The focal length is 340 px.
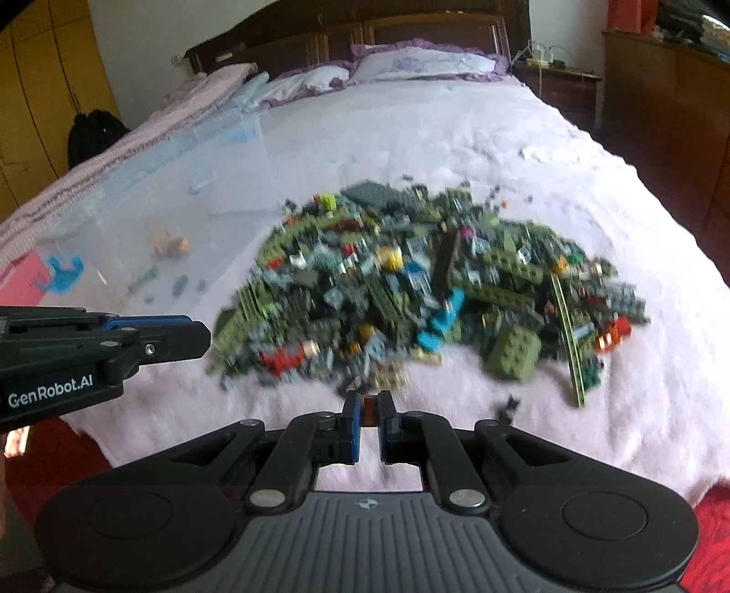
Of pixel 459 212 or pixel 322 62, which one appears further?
pixel 322 62

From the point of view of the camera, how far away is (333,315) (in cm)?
25.0

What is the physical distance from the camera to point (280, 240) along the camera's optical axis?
1.165 feet

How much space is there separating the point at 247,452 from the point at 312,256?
0.274 m

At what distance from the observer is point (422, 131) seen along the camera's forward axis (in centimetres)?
62.9

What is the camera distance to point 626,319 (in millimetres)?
220

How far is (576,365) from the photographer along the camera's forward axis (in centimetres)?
19.9

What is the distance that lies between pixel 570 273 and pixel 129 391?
400 mm

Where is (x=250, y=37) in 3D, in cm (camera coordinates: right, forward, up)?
(-74.3, 147.8, 174.8)

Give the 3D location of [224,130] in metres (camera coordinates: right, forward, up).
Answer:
(-0.149, 0.289, 0.193)

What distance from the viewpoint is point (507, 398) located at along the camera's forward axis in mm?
202

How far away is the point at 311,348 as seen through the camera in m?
0.239

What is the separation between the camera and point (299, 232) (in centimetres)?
36.1

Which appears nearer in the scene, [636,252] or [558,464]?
[558,464]

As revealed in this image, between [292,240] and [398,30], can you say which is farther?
[398,30]

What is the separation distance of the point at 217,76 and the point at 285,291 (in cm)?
183.2

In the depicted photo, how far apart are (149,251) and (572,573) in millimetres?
325
